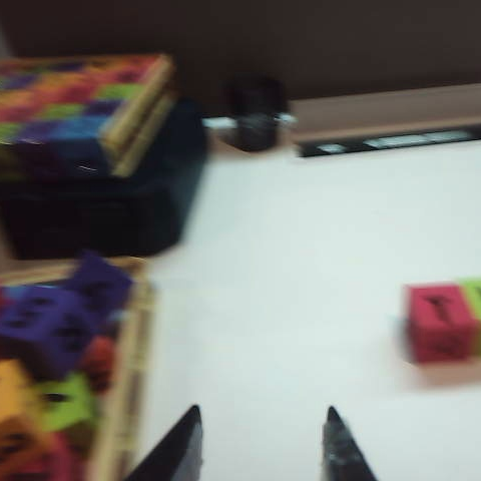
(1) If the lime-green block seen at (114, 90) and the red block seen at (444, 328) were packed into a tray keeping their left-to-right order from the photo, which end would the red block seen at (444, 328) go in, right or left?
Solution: right
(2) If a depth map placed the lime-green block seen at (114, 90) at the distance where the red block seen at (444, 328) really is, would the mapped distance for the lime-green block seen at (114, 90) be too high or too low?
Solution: too low
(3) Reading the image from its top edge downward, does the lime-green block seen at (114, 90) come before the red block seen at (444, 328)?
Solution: yes
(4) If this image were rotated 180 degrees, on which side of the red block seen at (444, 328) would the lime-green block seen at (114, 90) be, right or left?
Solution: right
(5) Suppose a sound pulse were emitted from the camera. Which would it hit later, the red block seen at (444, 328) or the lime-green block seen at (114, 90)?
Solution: the lime-green block
